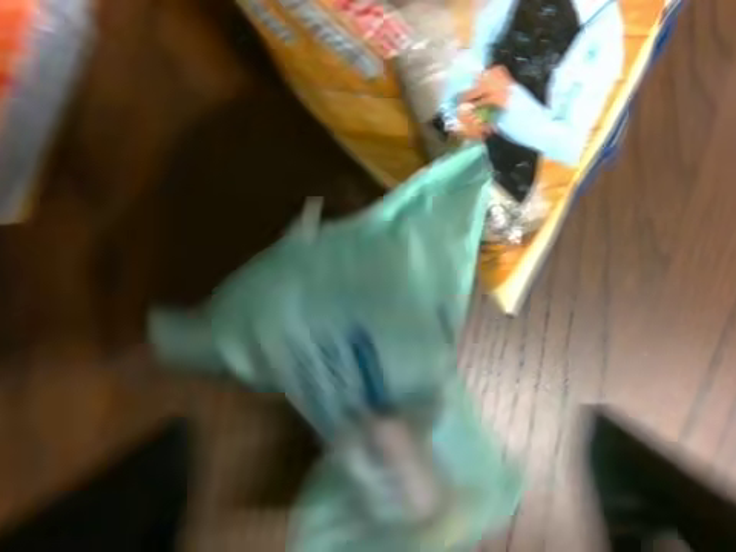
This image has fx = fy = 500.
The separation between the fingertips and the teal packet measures 0.03 meters.
